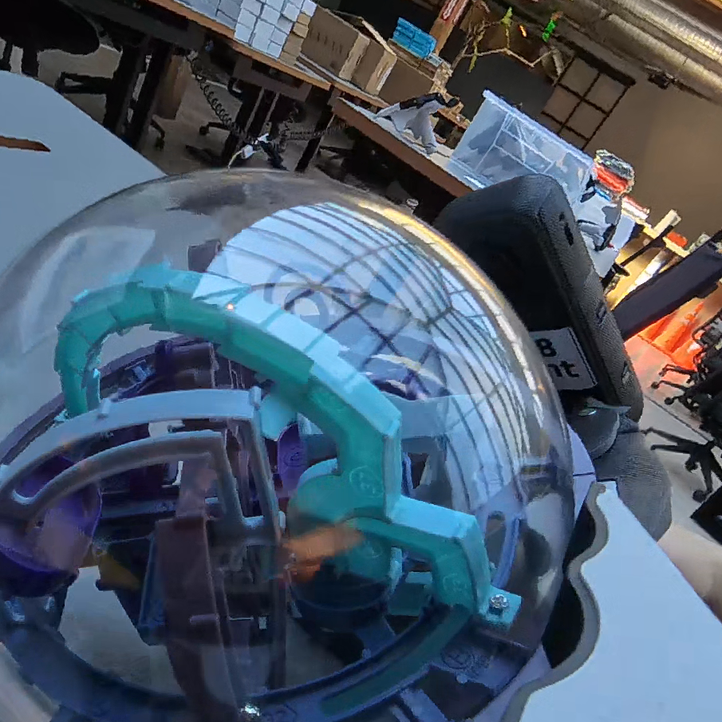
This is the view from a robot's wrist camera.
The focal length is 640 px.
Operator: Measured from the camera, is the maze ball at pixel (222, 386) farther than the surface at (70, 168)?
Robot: no
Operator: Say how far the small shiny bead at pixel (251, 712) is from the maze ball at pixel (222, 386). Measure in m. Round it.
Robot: 0.06 m
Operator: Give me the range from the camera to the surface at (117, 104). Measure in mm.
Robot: 3210 mm
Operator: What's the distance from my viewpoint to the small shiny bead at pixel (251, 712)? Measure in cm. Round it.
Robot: 10 cm
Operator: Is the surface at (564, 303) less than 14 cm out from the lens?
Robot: no
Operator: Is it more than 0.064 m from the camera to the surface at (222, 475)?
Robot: yes
